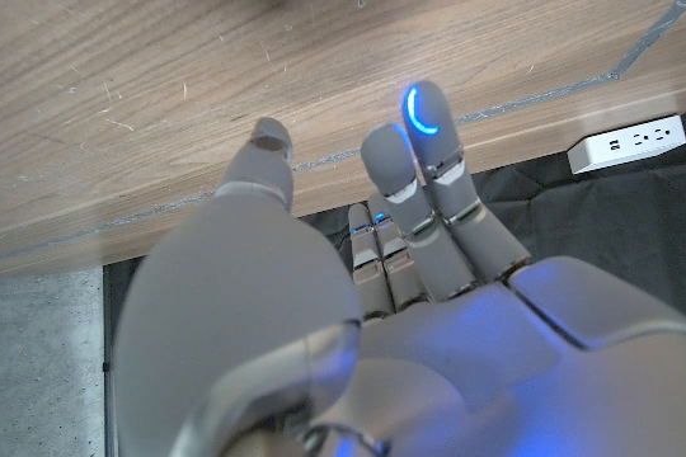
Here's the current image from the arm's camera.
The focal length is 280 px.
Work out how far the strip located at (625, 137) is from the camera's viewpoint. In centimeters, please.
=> 46.2 cm.
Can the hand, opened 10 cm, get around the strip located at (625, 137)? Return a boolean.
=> True
